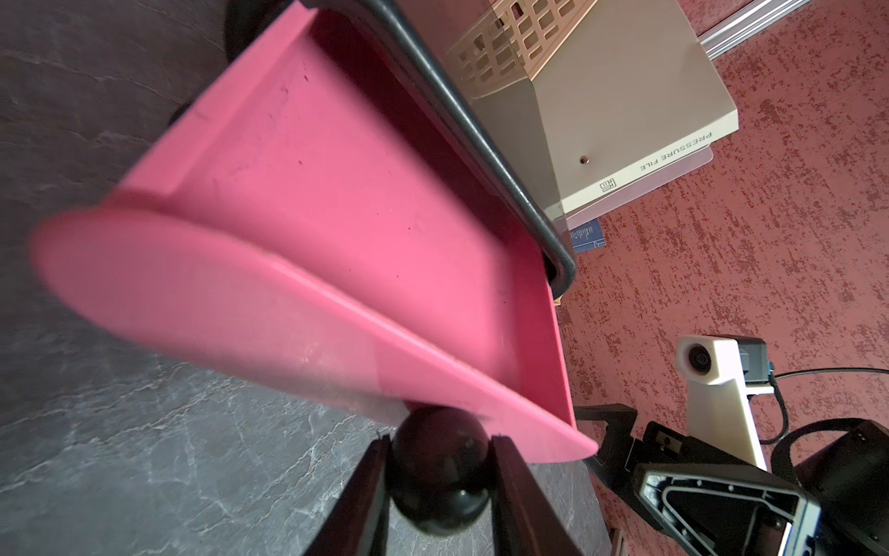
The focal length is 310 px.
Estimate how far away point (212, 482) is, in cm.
16.7
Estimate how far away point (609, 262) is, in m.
0.63
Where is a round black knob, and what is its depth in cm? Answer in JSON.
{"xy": [436, 470], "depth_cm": 7.4}
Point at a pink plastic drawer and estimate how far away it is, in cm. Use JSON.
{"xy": [276, 257], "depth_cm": 4.6}
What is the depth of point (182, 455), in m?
0.16
